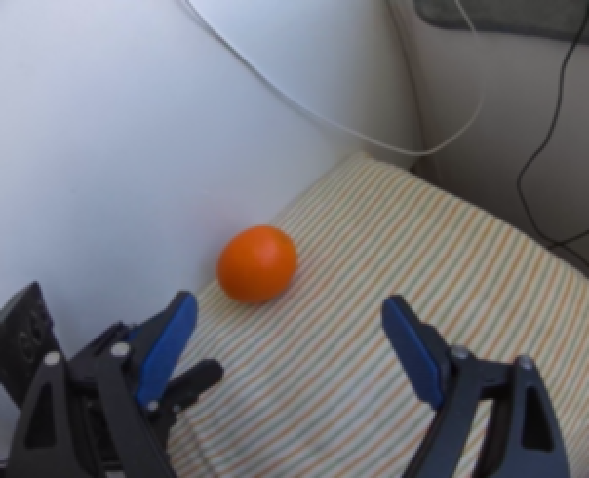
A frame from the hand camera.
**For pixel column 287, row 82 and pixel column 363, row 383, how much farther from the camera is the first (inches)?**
2.4 inches.

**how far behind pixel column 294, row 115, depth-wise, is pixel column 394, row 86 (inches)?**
2.0 inches.

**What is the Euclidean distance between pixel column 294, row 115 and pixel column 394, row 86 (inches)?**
6.6 inches.

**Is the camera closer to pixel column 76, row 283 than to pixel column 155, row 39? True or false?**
False.

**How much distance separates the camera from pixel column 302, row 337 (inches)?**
8.0 inches.

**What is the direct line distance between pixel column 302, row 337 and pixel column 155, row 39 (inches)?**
10.5 inches.

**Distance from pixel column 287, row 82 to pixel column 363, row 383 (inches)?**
10.4 inches.

